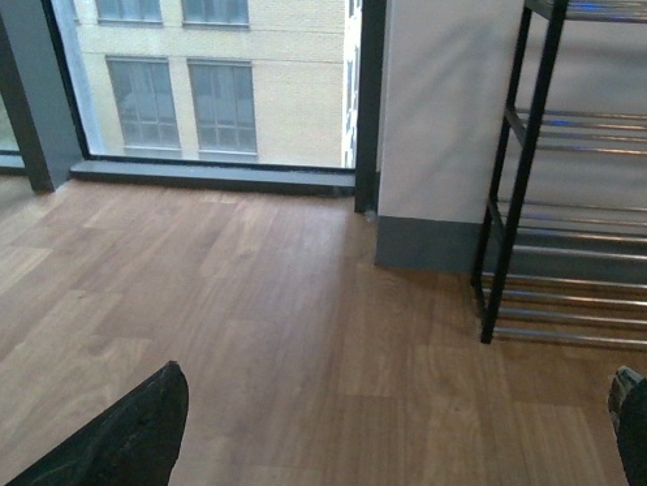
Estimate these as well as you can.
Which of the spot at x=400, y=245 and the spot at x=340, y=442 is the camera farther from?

the spot at x=400, y=245

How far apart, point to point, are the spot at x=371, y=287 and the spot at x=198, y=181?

around 68.9 cm

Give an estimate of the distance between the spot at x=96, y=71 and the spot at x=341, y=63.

around 70.1 cm

